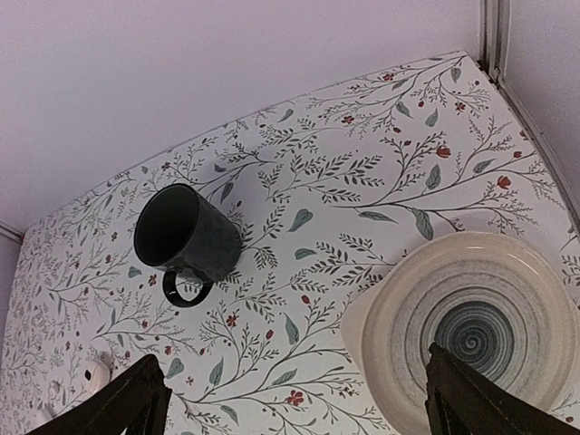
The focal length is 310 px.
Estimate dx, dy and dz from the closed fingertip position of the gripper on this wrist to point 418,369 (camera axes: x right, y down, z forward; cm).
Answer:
(10.2, 7.3, 12.3)

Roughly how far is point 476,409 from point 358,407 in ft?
0.657

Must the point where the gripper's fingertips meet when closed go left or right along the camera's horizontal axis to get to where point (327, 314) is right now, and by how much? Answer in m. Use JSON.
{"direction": "right", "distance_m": 0.033}

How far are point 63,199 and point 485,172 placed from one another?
0.788m

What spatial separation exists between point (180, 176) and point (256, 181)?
0.142 meters

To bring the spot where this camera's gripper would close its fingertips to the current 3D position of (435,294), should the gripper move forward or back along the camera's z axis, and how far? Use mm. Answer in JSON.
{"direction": "forward", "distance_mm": 144}

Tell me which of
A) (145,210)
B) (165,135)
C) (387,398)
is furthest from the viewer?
(165,135)

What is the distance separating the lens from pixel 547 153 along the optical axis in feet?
0.919

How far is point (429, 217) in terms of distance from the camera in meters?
0.278

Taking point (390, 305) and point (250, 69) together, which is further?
point (250, 69)

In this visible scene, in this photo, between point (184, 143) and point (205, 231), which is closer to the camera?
point (205, 231)

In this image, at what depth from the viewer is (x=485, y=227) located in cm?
25.1

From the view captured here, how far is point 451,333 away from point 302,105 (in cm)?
33.8

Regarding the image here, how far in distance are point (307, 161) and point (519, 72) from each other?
317 millimetres

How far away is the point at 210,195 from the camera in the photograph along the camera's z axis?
40.3 centimetres

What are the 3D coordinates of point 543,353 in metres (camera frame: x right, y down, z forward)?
(0.204, 0.112, 0.174)

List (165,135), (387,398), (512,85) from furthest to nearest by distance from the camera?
(165,135) → (512,85) → (387,398)

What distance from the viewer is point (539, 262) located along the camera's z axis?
19.6cm

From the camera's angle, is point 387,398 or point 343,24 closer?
point 387,398

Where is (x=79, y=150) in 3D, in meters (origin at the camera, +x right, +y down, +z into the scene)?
(-0.387, -0.118, 0.465)

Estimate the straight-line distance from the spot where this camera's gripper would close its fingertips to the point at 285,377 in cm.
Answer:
19.8

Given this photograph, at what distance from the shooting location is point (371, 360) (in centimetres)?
22.8

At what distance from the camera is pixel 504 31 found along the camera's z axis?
11.34 inches

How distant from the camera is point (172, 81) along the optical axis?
379 mm

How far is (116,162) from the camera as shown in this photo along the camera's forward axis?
0.507 metres

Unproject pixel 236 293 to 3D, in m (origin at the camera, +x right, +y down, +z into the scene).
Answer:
(-0.058, 0.084, 0.323)

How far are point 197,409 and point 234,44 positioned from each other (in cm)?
42.9
